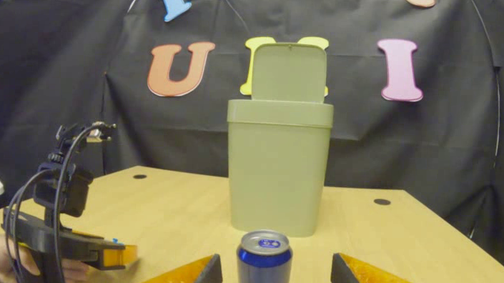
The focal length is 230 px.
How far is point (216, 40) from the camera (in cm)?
85.7
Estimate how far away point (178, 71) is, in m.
0.86
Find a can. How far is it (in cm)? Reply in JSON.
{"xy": [264, 269], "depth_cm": 21.1}
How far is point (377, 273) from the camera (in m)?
0.11
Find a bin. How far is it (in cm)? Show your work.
Pixel: (279, 174)
Edge pixels: (228, 133), (329, 139)
Size in pixels = sqrt((329 - 228)^2 + (139 - 133)^2) = 101 px
Actual size ≈ 18.8 cm
Depth = focal length * actual size / size in pixels = 230 * 18.8 / 101 = 42.8 cm
